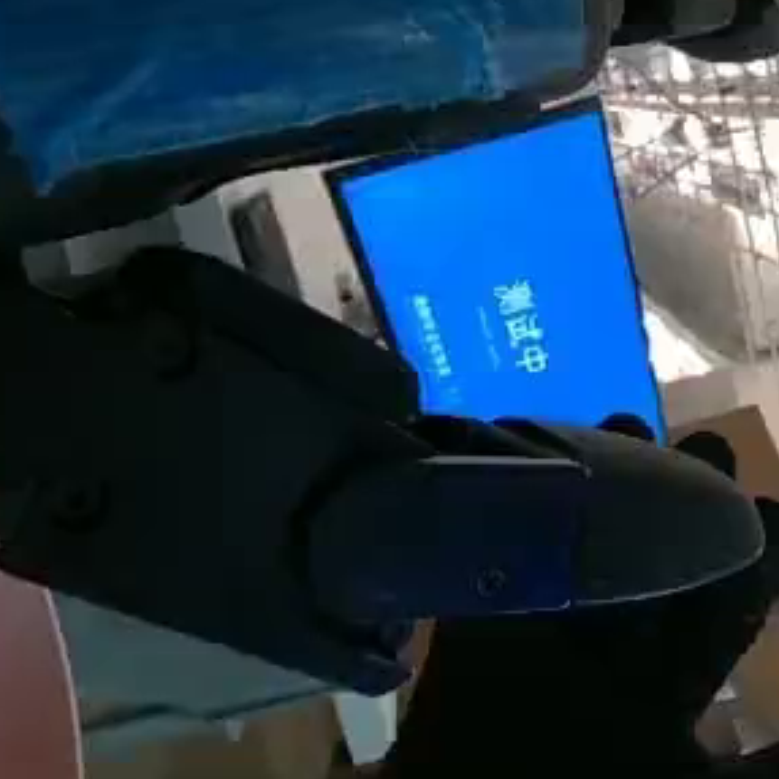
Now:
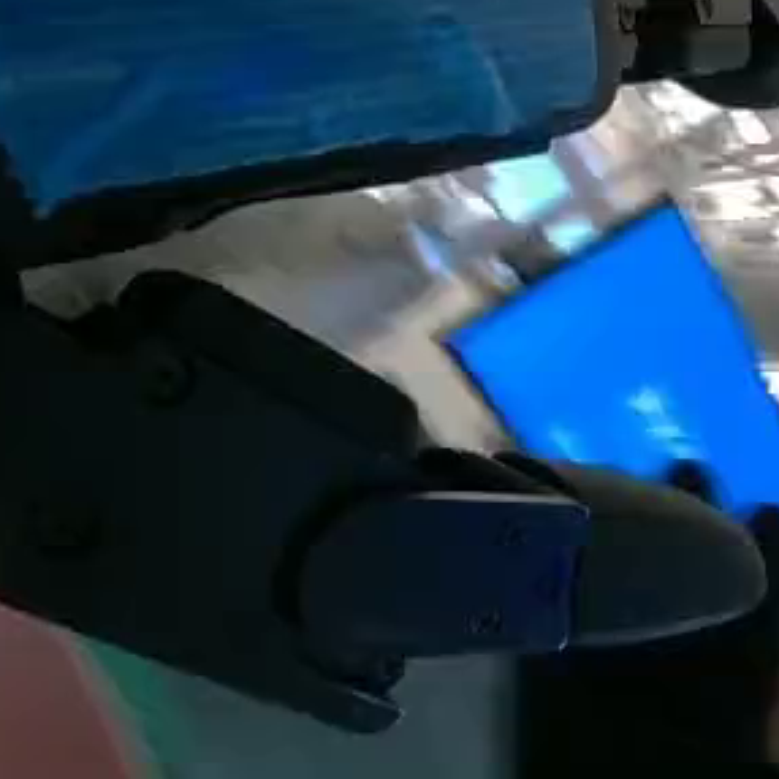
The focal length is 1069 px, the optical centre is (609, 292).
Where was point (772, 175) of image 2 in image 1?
[691, 115]
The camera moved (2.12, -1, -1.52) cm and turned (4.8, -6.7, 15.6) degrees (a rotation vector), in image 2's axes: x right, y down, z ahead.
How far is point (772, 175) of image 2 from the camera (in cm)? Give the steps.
Match in image 1: (691, 115)
Lens distortion: small
Without the rotation = (691, 115) rotated by (-4.8, 6.7, -15.6) degrees = (776, 171)
Disparity in x = 776 − 772 = 4 px, too small to triangulate
Depth ≈ 627.1 cm
